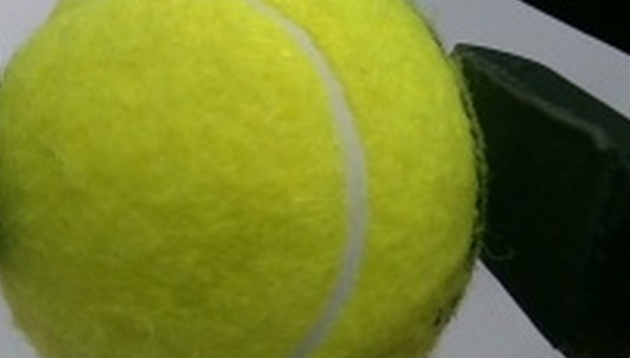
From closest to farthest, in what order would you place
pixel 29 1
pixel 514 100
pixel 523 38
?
pixel 514 100, pixel 29 1, pixel 523 38

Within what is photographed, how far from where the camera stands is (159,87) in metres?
0.076

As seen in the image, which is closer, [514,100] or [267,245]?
[267,245]

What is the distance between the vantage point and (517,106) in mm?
99

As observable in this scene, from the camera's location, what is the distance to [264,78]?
3.02 inches

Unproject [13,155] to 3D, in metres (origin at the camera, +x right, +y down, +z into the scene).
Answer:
(-0.039, -0.003, 0.082)

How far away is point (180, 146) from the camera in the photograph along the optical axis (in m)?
0.075

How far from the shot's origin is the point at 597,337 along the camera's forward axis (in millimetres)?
93

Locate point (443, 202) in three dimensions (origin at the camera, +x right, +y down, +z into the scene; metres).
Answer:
(0.015, 0.003, 0.088)

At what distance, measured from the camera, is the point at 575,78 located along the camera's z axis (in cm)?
49.4

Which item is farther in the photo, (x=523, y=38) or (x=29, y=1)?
(x=523, y=38)

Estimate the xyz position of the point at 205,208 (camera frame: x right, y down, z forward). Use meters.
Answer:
(-0.013, 0.003, 0.076)

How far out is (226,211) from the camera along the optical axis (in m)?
0.076

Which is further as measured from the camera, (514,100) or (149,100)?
(514,100)

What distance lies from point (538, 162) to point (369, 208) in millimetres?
28

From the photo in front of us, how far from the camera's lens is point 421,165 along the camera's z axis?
0.085m

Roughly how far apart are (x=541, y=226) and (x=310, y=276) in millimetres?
34

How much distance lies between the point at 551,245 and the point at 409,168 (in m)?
0.024

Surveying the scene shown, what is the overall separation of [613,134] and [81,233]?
0.065m

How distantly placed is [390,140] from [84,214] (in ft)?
0.123

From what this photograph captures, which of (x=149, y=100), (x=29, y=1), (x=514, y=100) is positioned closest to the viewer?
(x=149, y=100)

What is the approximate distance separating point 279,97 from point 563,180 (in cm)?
3.9

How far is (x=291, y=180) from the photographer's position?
0.077 meters
